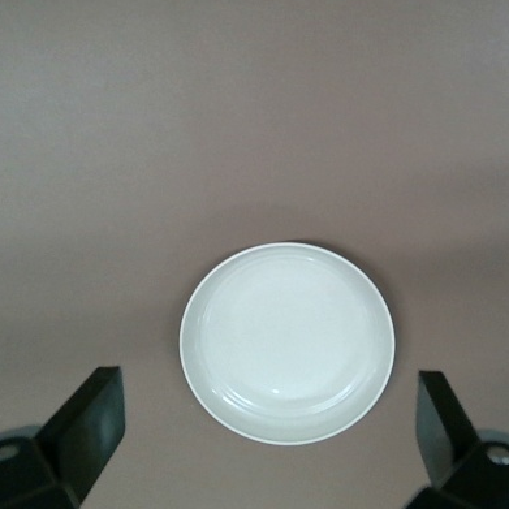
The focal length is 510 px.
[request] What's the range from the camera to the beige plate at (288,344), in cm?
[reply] 47.9 centimeters
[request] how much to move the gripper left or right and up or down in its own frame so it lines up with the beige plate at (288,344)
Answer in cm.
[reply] left 0.5 centimeters and down 11.5 centimeters
